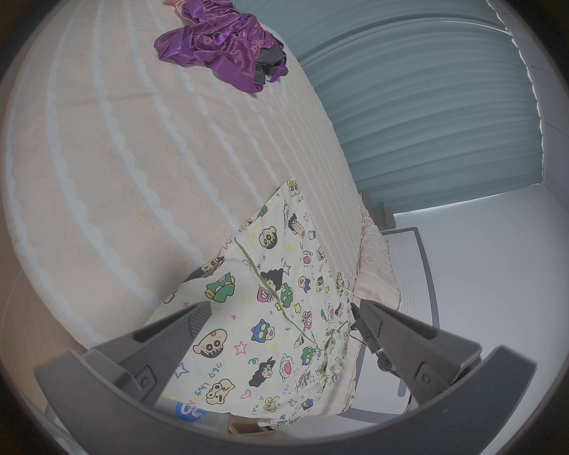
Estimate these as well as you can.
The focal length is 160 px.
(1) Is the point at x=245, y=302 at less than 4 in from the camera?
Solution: No
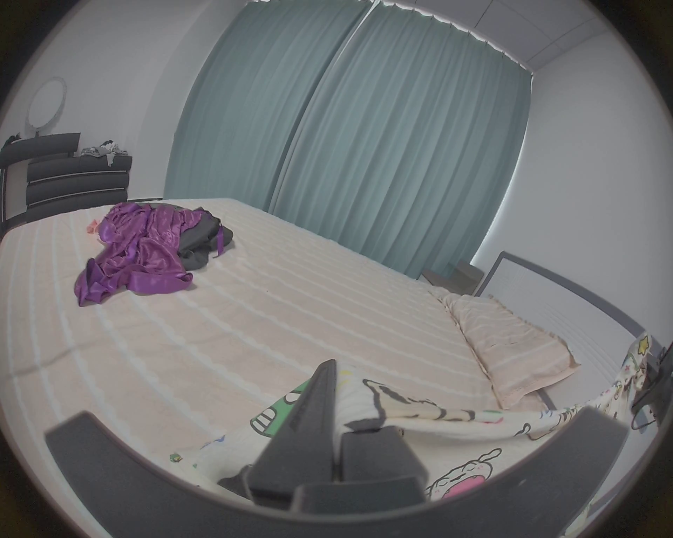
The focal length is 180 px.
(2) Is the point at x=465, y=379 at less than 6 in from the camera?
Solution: No
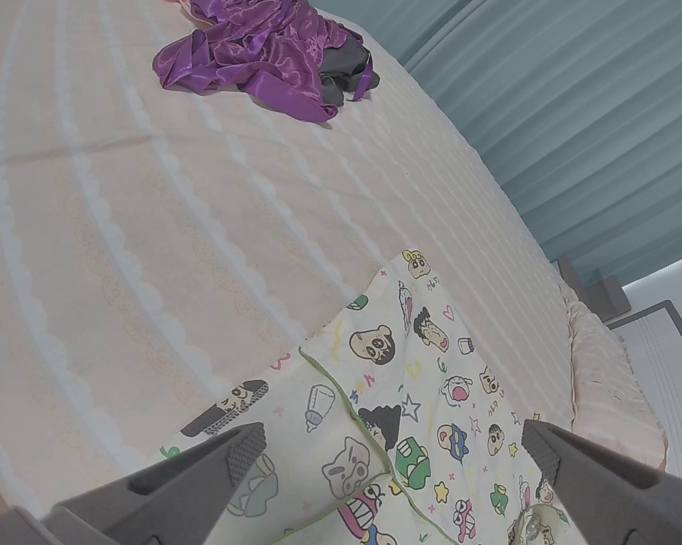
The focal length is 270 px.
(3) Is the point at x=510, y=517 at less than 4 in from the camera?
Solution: No
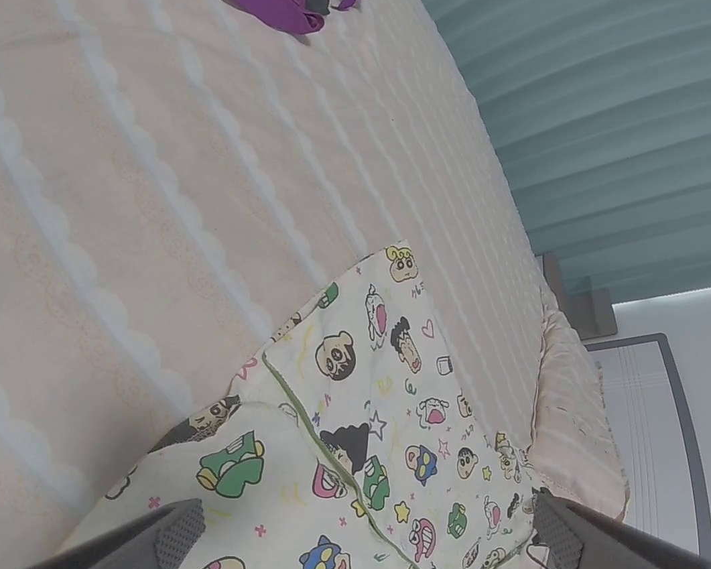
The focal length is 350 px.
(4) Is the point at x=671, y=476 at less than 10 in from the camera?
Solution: No
